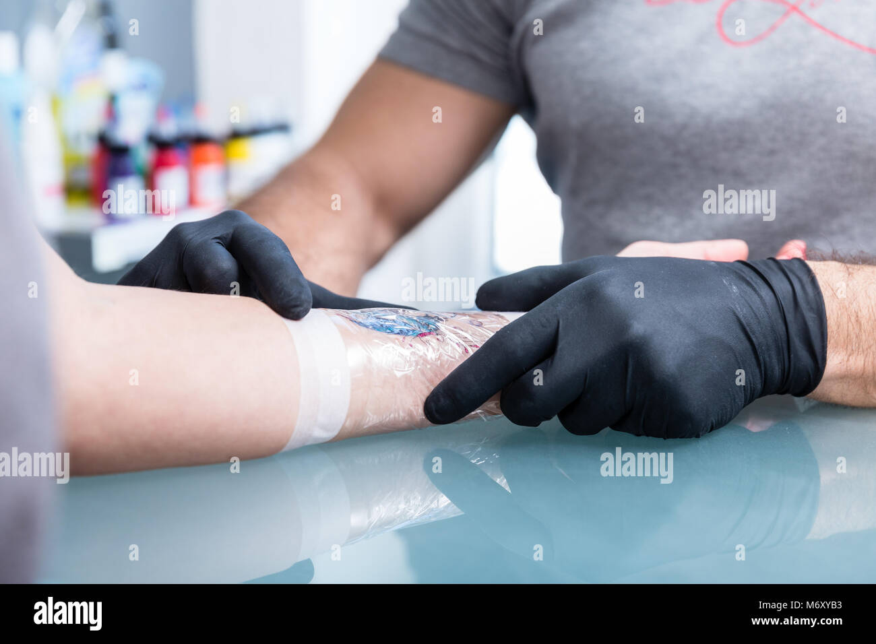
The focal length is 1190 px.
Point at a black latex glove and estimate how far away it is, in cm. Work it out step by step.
Location: (642, 344)
Edges: (428, 397), (824, 323)
Apparent span = √((824 - 428)² + (397 - 323)²) = 403 px
Actual span ≈ 20.8 cm
Distance from the camera = focal length × actual span / apparent span = 1190 × 20.8 / 403 = 61.4 cm
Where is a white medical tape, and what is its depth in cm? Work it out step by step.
Location: (320, 378)
Edges: (318, 442), (320, 310)
Apparent span = √((320 - 318)² + (442 - 310)²) = 132 px
Actual span ≈ 6.6 cm
Distance from the camera = focal length × actual span / apparent span = 1190 × 6.6 / 132 = 59.5 cm
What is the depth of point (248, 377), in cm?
58.3
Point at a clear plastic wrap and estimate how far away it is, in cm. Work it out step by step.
Location: (380, 368)
Edges: (301, 396), (517, 314)
Apparent span = √((517 - 301)² + (396 - 314)²) = 231 px
Actual span ≈ 12.2 cm
Distance from the camera = focal length × actual span / apparent span = 1190 × 12.2 / 231 = 62.8 cm
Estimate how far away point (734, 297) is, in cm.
63.7
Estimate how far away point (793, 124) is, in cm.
84.0
